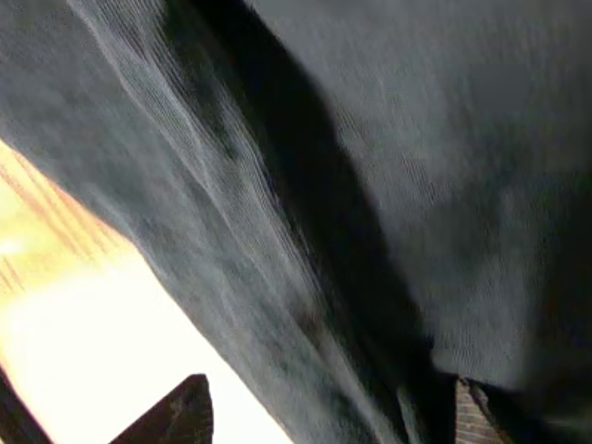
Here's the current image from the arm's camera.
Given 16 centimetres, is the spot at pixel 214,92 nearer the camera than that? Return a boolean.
true

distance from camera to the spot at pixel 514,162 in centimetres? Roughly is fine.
roughly 7 centimetres

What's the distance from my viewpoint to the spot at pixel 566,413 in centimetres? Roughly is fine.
roughly 8 centimetres

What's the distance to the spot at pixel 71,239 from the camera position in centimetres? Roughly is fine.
roughly 18 centimetres

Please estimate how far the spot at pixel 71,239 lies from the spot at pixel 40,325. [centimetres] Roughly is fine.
roughly 8 centimetres

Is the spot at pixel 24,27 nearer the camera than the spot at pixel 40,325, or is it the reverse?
the spot at pixel 24,27

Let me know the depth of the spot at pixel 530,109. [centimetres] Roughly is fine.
roughly 6 centimetres

